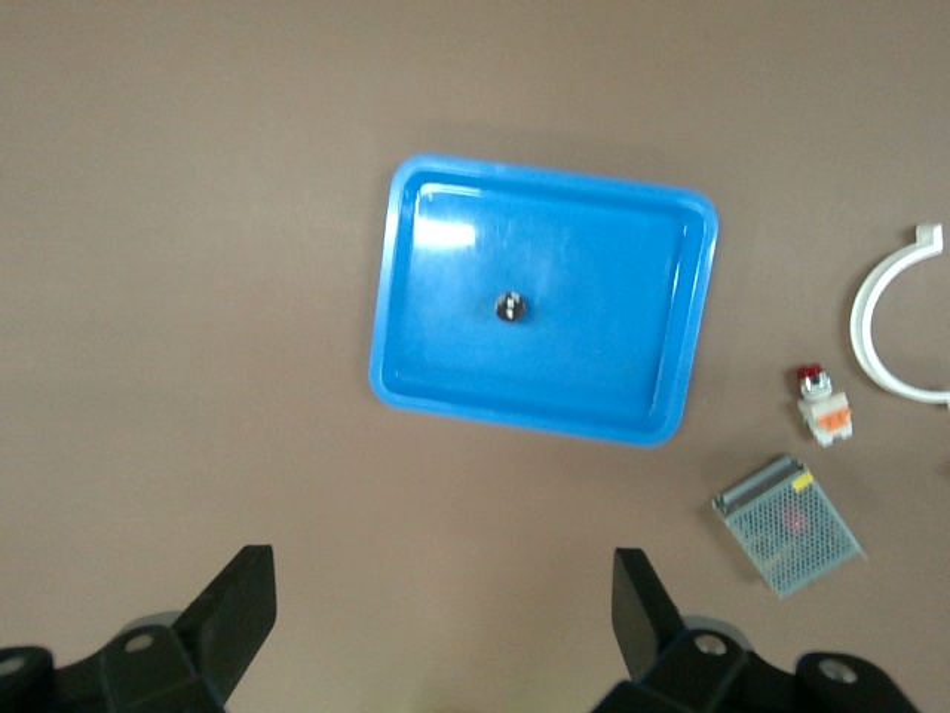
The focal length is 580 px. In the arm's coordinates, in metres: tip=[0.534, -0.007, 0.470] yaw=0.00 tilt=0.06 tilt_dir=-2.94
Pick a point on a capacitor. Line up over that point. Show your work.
Capacitor: pixel (509, 308)
Where the gripper would land: (496, 376)
Gap right in the image ~ 0.016 m
Gap up in the image ~ 0.075 m
Image right, in the arm's axes = (cos(yaw), sin(yaw)) = (cos(0.00), sin(0.00)) = (1.000, 0.000)
Image up, in the arm's axes = (-sin(yaw), cos(yaw)) = (0.000, 1.000)
Move = gap right * image right + gap up * image up = 0.016 * (1.000, 0.000) + 0.075 * (0.000, 1.000) = (0.016, 0.075) m
New position = tip + move = (0.534, -0.007) + (0.016, 0.075) = (0.550, 0.068) m
Length of the move = sqrt(0.016**2 + 0.075**2) = 0.077 m
Already lined up (within 0.02 m)? 0.077 >= 0.02, so no
